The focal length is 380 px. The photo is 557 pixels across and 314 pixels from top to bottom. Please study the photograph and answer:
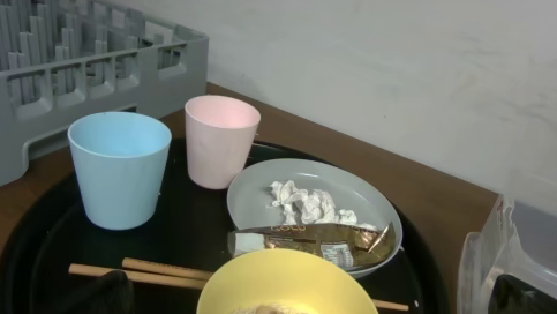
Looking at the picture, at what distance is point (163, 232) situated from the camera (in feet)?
1.14

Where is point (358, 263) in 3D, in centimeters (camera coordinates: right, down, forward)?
(7.1, 9.4, 32.7)

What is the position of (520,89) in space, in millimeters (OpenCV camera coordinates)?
(348, -97, 507)

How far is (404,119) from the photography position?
1.945ft

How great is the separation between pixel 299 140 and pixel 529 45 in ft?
1.15

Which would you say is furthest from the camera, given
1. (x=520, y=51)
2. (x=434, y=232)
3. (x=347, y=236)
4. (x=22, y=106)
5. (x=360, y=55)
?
(x=360, y=55)

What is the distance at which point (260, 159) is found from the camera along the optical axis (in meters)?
0.49

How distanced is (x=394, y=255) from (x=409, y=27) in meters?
0.34

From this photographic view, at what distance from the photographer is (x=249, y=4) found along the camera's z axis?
63.1 cm

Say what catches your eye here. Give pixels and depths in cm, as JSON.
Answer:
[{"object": "plate", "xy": [359, 193], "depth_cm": 44.5}, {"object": "bowl", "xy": [288, 312], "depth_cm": 28.2}]

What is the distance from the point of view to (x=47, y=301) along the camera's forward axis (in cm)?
27.1

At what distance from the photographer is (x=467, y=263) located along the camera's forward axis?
38.5cm

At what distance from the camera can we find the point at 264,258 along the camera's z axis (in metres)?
0.28

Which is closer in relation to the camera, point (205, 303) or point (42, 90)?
point (205, 303)

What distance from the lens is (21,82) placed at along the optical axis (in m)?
0.37

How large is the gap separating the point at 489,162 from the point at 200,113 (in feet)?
1.46

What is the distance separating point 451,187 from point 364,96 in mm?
198

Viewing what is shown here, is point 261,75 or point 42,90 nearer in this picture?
point 42,90
